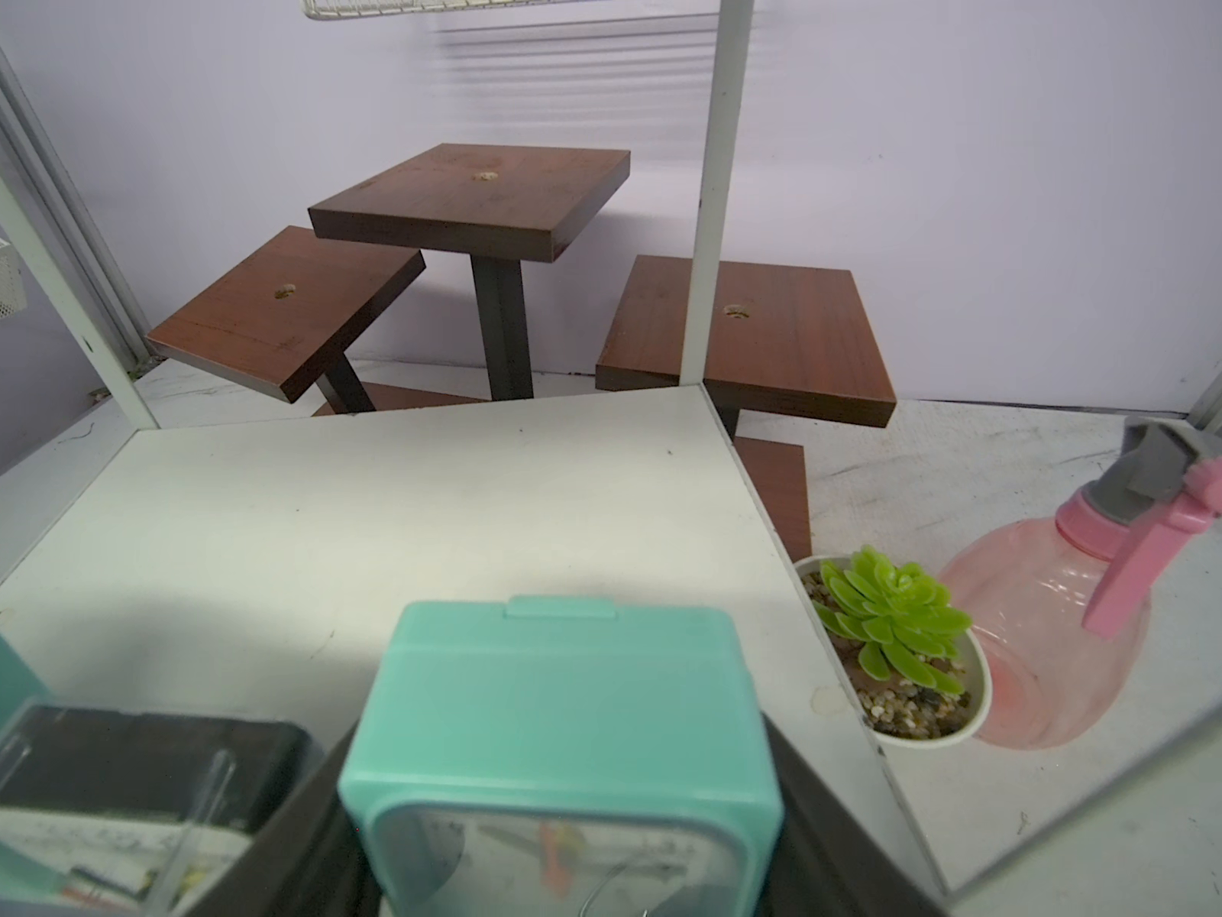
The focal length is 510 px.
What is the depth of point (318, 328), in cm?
35.2
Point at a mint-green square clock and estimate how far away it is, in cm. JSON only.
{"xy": [560, 781], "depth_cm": 6.3}
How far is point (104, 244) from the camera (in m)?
0.633
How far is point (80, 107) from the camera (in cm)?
53.7
